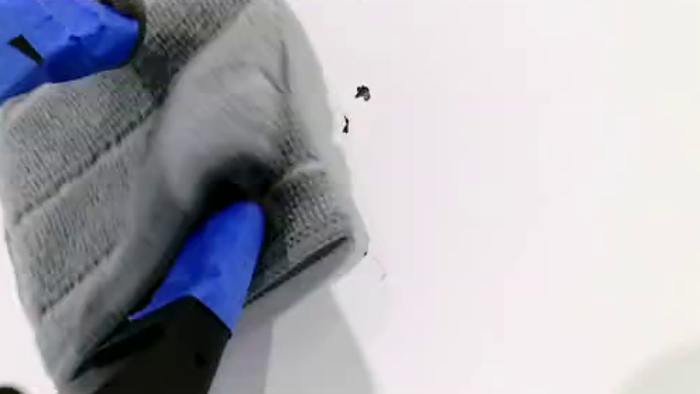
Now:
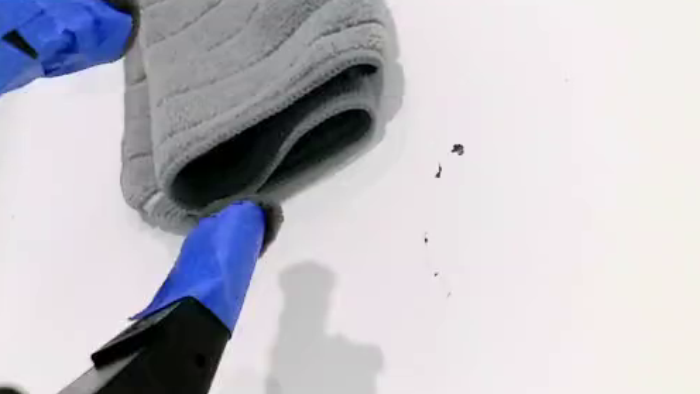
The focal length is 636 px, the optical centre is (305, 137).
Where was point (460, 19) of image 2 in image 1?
out of view
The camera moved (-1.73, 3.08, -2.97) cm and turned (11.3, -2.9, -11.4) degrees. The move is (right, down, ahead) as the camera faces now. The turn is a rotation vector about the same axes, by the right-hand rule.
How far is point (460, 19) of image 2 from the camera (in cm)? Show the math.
Match in image 1: out of view, so can't triangulate
Depth ≈ 17.6 cm
